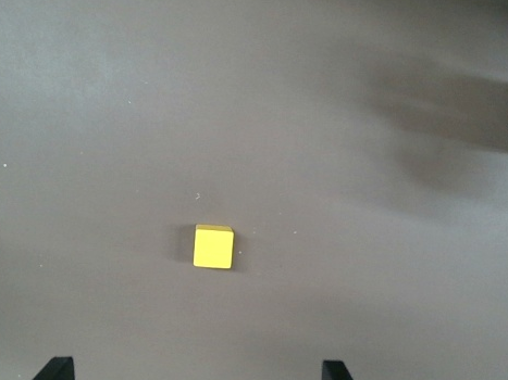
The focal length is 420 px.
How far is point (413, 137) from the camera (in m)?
0.59
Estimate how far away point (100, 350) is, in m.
0.61
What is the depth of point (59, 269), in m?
0.59
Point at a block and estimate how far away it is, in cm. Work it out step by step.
Position in the image: (212, 248)
Endpoints: (212, 269), (215, 225)
Size in pixels = sqrt((215 - 212)**2 + (269 - 225)**2) = 44 px
True size ~ 5.7 cm
Depth = focal length * true size / size in pixels = 420 * 5.7 / 44 = 54.4 cm
